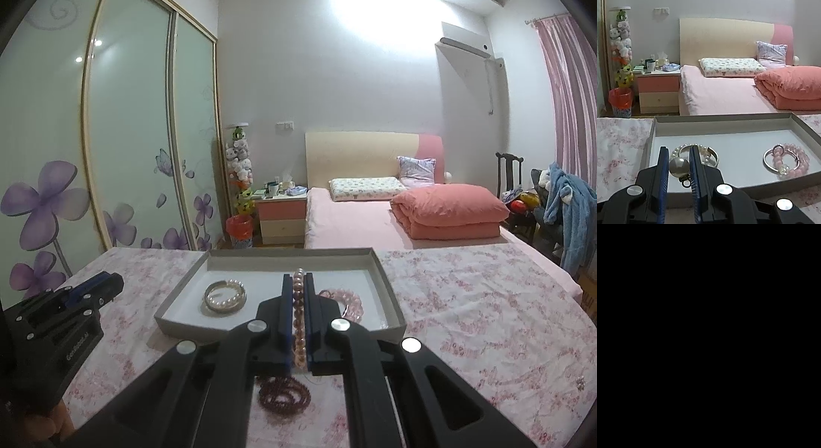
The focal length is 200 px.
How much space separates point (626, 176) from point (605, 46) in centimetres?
215.9

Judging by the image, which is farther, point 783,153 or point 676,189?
point 783,153

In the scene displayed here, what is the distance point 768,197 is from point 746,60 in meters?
2.024

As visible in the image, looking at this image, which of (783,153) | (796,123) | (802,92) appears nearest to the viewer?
(783,153)

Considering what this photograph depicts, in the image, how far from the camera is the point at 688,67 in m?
2.144

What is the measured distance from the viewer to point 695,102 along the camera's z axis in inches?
52.96

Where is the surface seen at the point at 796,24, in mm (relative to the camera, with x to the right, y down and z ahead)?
(1242, -1155, 2314)

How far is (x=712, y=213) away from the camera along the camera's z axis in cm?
7.0

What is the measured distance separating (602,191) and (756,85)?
1.582 meters

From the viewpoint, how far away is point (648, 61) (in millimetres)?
2021

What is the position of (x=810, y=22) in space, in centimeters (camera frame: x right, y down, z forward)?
(151.8, -123.4, 233.6)

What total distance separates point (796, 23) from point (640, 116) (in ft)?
7.717

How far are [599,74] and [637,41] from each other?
1.941 feet

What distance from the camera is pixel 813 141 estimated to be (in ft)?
1.194

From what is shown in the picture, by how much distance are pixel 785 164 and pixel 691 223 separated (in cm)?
19.7

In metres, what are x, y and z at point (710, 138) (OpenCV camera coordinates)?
(0.003, 0.053, 0.391)

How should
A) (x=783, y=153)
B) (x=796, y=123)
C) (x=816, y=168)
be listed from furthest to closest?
1. (x=796, y=123)
2. (x=783, y=153)
3. (x=816, y=168)

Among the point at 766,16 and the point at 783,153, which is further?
the point at 766,16

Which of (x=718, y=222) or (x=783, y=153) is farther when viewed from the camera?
(x=783, y=153)

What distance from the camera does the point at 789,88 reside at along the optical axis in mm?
1215

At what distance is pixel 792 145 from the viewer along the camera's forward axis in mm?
359

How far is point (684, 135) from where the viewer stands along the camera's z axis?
1.292 ft

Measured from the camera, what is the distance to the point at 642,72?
1888 mm
